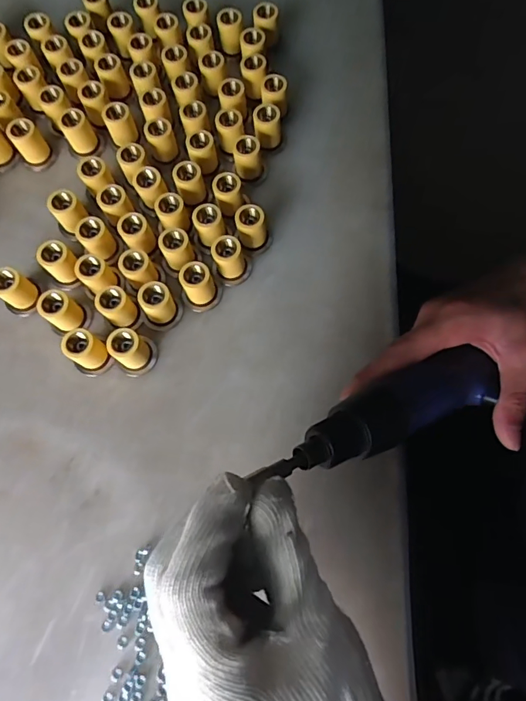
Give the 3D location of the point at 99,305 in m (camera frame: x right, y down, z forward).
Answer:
(-0.114, -0.032, 0.329)

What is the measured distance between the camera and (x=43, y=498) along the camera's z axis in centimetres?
32.7

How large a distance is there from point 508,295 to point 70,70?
0.396 metres

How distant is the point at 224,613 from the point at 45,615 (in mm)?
188

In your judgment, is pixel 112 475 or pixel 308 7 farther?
pixel 308 7

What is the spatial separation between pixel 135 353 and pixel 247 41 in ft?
0.977

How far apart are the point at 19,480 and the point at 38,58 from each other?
362mm

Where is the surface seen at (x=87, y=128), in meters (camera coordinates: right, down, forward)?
(-0.144, -0.183, 0.385)

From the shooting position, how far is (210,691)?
0.559 feet

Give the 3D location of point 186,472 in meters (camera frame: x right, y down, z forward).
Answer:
(-0.051, 0.081, 0.313)

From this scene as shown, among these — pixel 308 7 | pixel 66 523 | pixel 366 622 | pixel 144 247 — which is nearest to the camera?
pixel 366 622

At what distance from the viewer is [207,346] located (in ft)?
1.136

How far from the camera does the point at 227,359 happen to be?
343mm

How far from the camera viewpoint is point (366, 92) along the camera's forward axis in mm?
425

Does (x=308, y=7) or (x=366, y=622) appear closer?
(x=366, y=622)

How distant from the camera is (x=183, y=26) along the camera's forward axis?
0.432m

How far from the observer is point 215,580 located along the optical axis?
181 millimetres

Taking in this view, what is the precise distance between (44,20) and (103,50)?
57mm

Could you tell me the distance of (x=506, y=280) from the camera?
307 mm

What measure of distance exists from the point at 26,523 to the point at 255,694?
21.6cm

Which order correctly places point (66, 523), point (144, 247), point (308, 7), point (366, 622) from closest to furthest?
point (366, 622) < point (66, 523) < point (144, 247) < point (308, 7)

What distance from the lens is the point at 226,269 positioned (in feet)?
1.135

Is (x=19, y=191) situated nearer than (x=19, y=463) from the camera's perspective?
No
